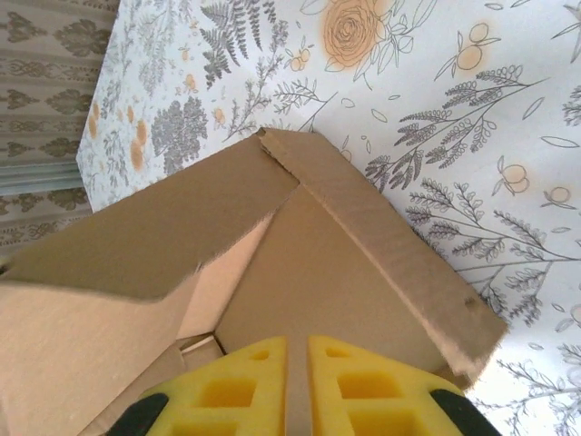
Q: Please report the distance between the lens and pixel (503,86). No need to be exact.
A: Somewhere near 16 cm.
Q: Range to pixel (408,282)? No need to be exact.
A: 16 cm, roughly.
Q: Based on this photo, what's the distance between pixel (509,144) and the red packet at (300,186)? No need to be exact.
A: I can't answer that: there isn't a red packet in the photo.
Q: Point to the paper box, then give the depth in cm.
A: (328,272), 26 cm
